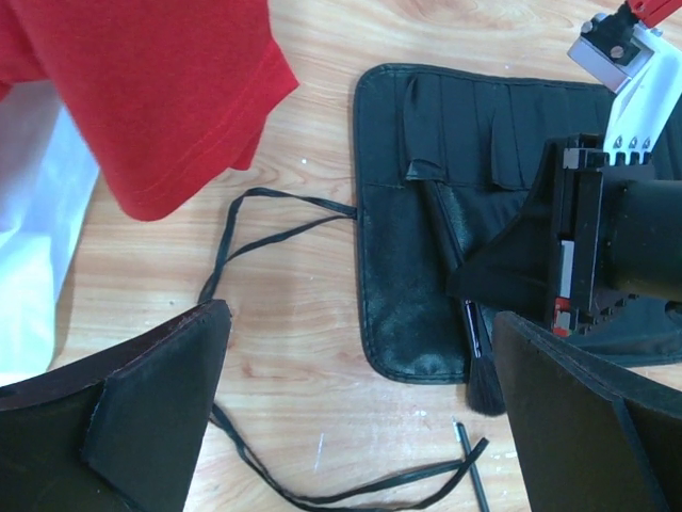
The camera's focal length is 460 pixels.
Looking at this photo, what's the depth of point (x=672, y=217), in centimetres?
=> 19.2 centimetres from the camera.
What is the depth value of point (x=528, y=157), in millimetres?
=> I'd estimate 339 millimetres.
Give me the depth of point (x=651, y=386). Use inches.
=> Around 3.3 inches.
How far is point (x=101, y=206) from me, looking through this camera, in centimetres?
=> 28.1 centimetres.
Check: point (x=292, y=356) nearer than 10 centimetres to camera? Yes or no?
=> No.
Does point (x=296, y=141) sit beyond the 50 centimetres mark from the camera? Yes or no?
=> No.
